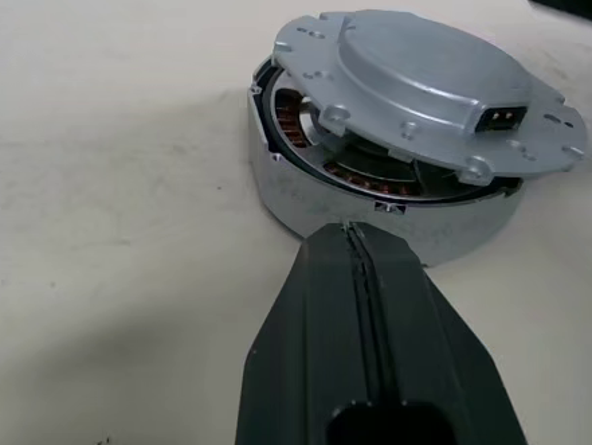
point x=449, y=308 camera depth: 7.0 cm
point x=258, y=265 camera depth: 15.3 cm
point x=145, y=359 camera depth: 13.0 cm
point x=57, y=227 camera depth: 15.7 cm
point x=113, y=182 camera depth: 17.2 cm
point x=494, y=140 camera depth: 13.1 cm
